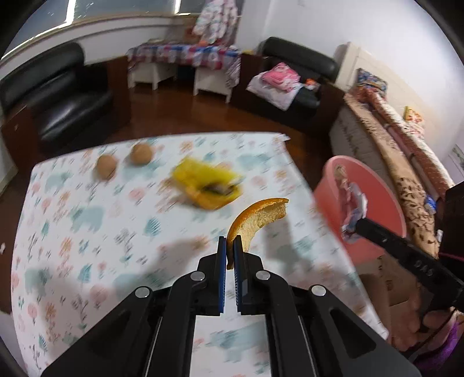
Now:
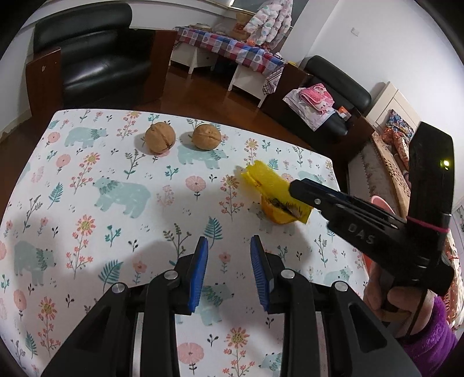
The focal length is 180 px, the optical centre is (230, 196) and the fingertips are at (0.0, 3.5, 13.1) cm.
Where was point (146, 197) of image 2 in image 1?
[102, 214]
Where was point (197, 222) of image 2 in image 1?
[140, 223]
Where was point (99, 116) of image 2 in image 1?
[64, 162]
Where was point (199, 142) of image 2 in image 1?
[136, 160]
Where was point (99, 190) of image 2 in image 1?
[72, 218]
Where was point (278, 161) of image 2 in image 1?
[214, 153]
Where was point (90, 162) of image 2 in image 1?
[63, 199]
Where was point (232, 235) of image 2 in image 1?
[169, 227]
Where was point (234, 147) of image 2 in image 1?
[170, 154]
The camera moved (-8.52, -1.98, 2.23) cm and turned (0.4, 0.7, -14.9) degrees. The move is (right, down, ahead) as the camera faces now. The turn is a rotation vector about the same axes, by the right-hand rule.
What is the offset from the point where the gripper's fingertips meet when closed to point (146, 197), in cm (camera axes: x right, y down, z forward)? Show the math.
In image 1: (102, 214)
Lens distortion: too large to triangulate
Depth by eye ≈ 16.5 cm
Right of the camera ≈ -8.4 cm
Down from the camera ≈ 0.1 cm
From the fingertips = (right, down, depth) - fingertips = (-8.4, 0.1, 16.5) - (0.0, 3.5, 13.1) = (-8.4, -3.4, 3.4) cm
Would closing now pinch that exact spot? no
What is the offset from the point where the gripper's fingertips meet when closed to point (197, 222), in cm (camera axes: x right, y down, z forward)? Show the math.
In image 1: (140, 223)
Lens distortion: too large to triangulate
Depth by eye ≈ 17.1 cm
Right of the camera = (x - centre x) · depth / focal length = (197 - 230) · 17.1 / 180 = -3.1 cm
Down from the camera = (y - centre y) · depth / focal length = (222 - 196) · 17.1 / 180 = 2.5 cm
From the fingertips = (right, down, depth) - fingertips = (-3.1, 2.5, 17.1) - (0.0, 3.5, 13.1) = (-3.1, -1.0, 4.0) cm
Would closing now pinch that exact spot? no
